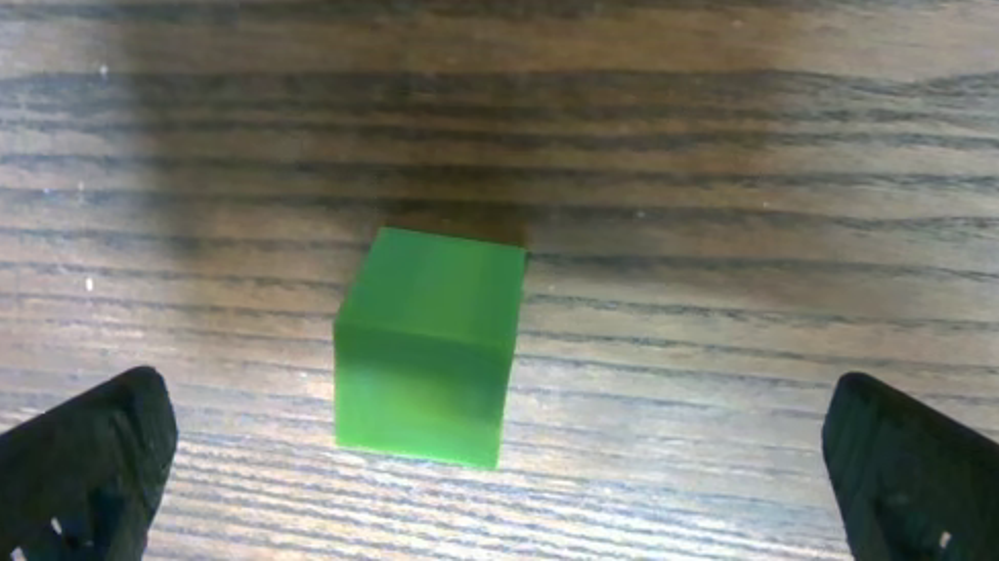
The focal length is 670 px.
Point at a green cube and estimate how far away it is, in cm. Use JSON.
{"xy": [432, 344], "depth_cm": 9.3}
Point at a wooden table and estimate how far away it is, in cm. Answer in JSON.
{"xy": [832, 68], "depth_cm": 9.7}
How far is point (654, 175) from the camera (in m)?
0.107
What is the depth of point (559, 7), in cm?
9.7
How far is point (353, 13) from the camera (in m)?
0.100
